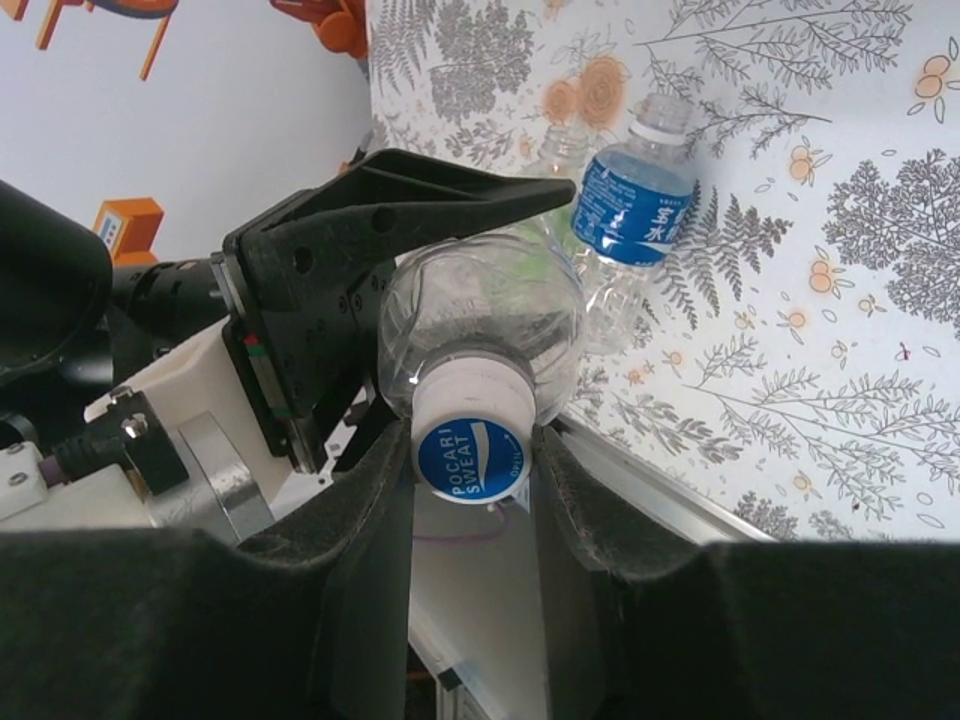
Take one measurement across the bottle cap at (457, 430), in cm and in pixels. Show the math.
Actual size ~ 2.8 cm
Edge pixels: (413, 430), (531, 430)
Size in pixels = 531 - 413 = 118 px
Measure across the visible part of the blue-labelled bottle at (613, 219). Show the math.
Actual size ~ 6.0 cm
Edge pixels: (577, 209), (675, 237)
Size in pixels = sqrt((675 - 577)**2 + (237 - 209)**2) = 102 px
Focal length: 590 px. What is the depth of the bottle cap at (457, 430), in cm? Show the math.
Distance = focal length * actual size / size in pixels = 590 * 2.8 / 118 = 14.0 cm
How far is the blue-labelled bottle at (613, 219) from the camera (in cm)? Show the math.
Distance = focal length * actual size / size in pixels = 590 * 6.0 / 102 = 34.7 cm
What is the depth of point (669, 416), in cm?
41.3
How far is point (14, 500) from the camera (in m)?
0.117
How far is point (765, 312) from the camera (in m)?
0.336
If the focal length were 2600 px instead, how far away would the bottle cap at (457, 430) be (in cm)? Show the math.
Distance = focal length * actual size / size in pixels = 2600 * 2.8 / 118 = 61.7 cm
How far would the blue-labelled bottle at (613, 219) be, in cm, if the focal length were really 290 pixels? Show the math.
Distance = focal length * actual size / size in pixels = 290 * 6.0 / 102 = 17.1 cm
